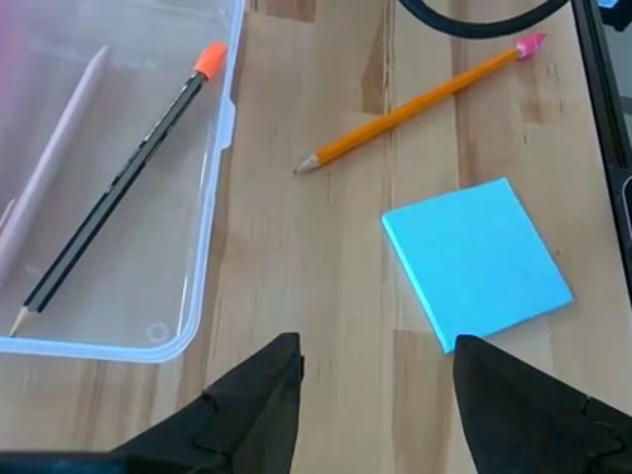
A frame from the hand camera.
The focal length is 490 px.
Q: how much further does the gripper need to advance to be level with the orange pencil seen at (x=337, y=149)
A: about 165 millimetres
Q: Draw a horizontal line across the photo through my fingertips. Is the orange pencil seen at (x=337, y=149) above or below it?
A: above
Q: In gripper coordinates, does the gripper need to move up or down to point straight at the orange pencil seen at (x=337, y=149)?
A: up
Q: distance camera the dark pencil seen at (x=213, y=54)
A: about 256 millimetres
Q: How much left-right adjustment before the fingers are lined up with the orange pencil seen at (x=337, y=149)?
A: left by 14 millimetres
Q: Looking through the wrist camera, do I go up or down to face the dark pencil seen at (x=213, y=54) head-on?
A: up
